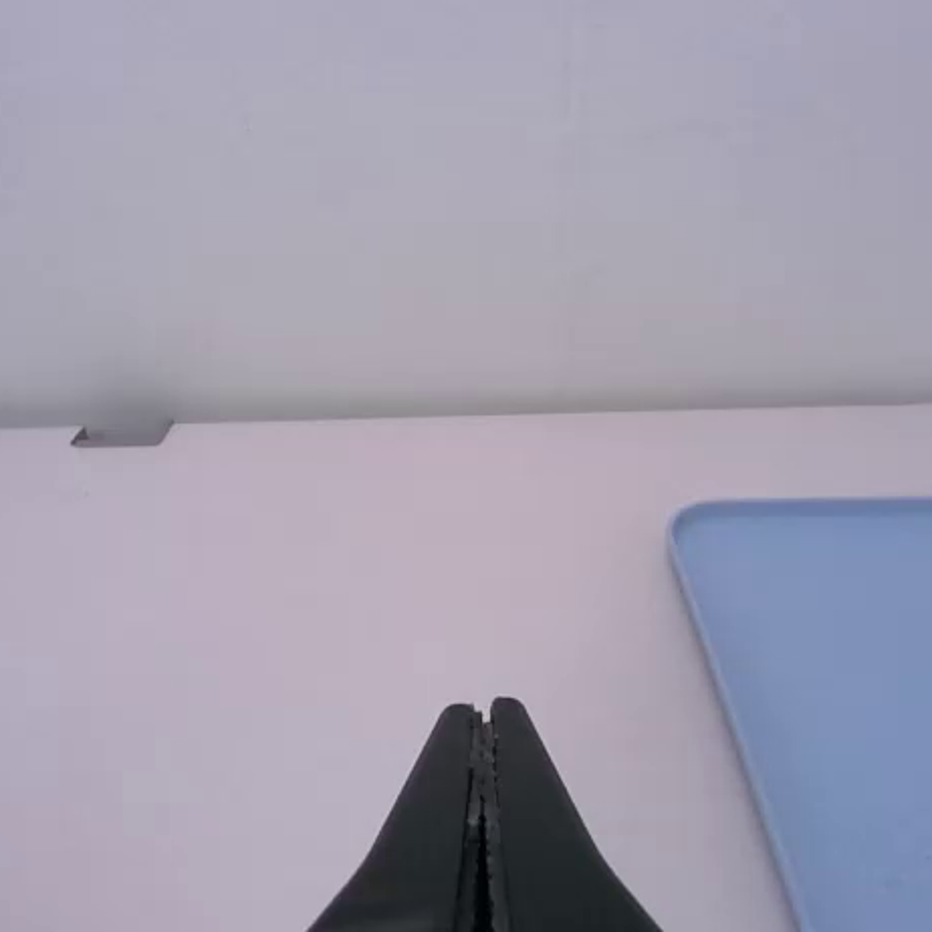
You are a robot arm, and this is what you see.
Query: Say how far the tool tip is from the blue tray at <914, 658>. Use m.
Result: 0.337
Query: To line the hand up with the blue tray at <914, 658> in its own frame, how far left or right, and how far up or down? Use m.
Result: 0.198 to the right; 0.168 down
